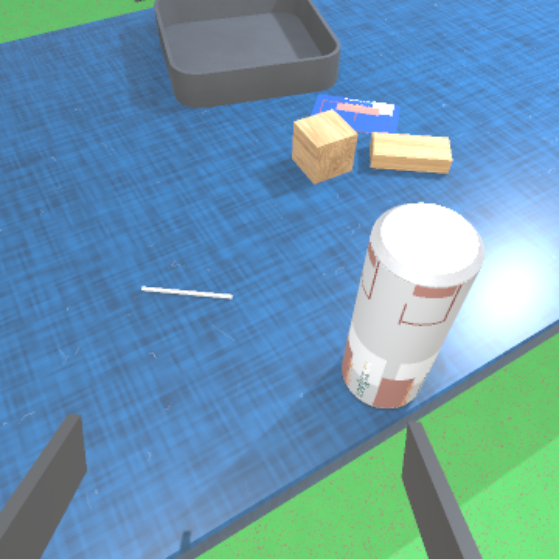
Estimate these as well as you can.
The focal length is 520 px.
my fingertips and the cube at 323,146, less than 19 centimeters apart? Yes or no?
No.
how much further does the gripper need to advance to be level with the card
42.1 centimeters.
What's the planar correction from the current tool axis to the can?
Right: 7.0 centimeters and up: 1.2 centimeters.
Sighting down the gripper, is the driver bit within 3.9 centimeters of that line? Yes or no?
No.
how much distance between gripper fingers and the block at 410,152
37.1 centimeters.
Along the direction of approach, how far does the driver bit lie ahead of the tips?
22.8 centimeters.
How far do the arm's fingertips sit from the surface at 218,168?
35.5 centimeters.
